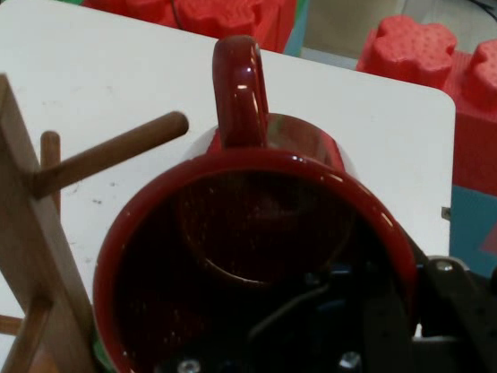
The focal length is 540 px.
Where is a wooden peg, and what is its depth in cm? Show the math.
Position in the image: (110, 152)
Edges: (32, 188), (186, 119)
Size in the image = √((186 - 32)² + (188 - 119)²) = 169 px
True size ≈ 6.5 cm
Distance from the camera = focal length · true size / size in the image = 540 · 6.5 / 169 = 20.8 cm
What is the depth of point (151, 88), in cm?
62.1
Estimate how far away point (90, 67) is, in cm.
63.4
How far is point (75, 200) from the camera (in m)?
0.516
